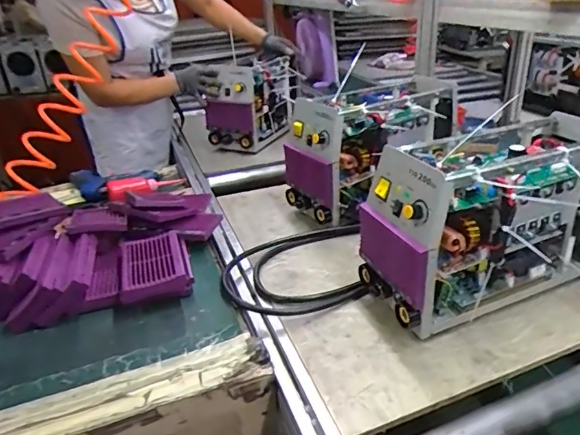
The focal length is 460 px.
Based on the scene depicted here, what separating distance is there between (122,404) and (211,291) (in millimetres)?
225

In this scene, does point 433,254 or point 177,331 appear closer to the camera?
point 433,254

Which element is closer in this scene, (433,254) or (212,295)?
(433,254)

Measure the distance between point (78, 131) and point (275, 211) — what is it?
0.65m

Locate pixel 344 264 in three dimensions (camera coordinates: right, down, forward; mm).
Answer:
(96, 82, 788)

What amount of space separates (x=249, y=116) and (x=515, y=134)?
2.470 ft

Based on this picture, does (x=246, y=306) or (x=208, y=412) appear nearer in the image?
(x=208, y=412)

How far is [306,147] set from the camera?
2.842ft

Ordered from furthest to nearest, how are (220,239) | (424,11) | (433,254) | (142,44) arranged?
1. (142,44)
2. (424,11)
3. (220,239)
4. (433,254)

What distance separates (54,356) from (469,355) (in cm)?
54.5

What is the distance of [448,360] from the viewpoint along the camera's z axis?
1.909 ft

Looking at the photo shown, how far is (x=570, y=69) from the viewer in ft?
4.97

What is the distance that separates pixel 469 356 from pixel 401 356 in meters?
0.09

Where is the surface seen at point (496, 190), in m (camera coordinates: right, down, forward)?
(0.265, -0.035, 0.567)

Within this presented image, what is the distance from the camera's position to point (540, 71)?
1626 mm

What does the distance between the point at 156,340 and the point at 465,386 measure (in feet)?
1.34

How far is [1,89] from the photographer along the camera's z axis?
2060mm

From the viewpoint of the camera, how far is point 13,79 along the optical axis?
2.09 metres

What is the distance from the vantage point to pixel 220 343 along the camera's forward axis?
0.63m

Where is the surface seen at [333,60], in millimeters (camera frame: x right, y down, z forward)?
(220, -793, 2297)

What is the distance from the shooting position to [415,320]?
0.60 m

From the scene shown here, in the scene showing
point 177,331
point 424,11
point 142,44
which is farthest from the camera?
point 142,44

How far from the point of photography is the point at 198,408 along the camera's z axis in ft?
1.86
